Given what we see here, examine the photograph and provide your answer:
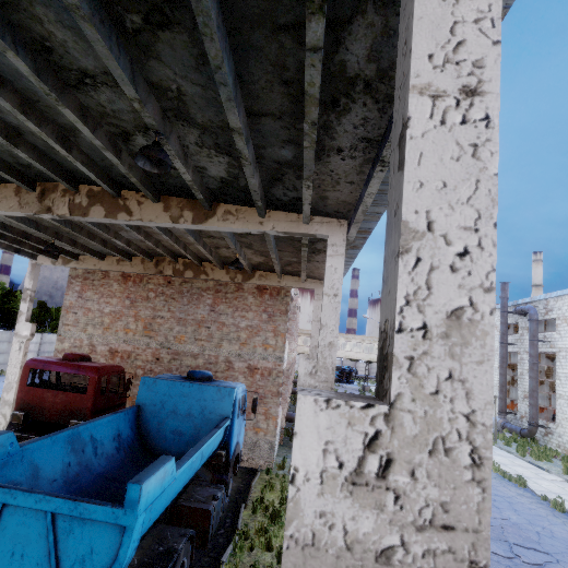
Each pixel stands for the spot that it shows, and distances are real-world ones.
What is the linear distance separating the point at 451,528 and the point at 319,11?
3.57m

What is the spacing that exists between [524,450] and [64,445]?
25.9 meters

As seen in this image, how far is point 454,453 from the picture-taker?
1374 millimetres

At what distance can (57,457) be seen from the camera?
6.22 metres

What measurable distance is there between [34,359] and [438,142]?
1409cm

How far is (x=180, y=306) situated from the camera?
1555cm

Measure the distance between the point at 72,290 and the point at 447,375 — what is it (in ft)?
59.0

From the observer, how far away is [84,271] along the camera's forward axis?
16.0m

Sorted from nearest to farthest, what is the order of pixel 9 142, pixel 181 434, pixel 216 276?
pixel 9 142 < pixel 181 434 < pixel 216 276

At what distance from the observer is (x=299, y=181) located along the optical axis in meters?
6.57

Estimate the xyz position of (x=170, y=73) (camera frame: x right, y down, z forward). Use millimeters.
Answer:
(-1403, -2579, 4323)

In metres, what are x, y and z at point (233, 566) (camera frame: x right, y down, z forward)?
(-1.17, 6.47, 7.69)

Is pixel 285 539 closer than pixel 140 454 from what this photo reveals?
Yes

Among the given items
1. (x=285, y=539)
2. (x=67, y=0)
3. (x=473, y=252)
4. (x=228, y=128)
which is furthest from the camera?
(x=228, y=128)

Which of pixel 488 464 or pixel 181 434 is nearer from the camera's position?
pixel 488 464

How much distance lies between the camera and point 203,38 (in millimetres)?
3393

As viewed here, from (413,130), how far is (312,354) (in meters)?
13.1

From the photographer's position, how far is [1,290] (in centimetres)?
3575

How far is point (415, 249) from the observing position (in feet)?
5.02

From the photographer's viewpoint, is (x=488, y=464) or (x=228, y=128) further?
(x=228, y=128)

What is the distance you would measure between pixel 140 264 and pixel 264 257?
6.21m

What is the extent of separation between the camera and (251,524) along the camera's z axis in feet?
31.6

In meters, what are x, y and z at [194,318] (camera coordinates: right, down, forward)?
(-4.03, 1.57, 15.42)
